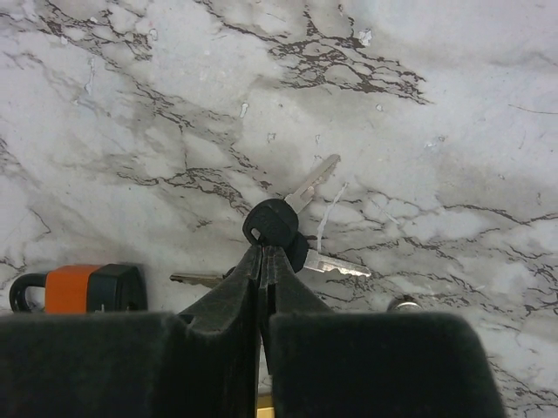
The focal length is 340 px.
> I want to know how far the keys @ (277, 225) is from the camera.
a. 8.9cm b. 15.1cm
b.
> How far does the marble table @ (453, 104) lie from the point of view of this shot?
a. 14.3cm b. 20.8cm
a.
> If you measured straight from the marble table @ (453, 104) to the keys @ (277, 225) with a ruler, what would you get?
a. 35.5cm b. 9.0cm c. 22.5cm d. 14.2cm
b.
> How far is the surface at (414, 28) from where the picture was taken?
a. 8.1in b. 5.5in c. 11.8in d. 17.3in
b.
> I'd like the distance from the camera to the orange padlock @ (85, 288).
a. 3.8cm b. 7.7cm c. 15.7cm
c.
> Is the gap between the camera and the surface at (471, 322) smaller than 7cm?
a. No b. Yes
a.
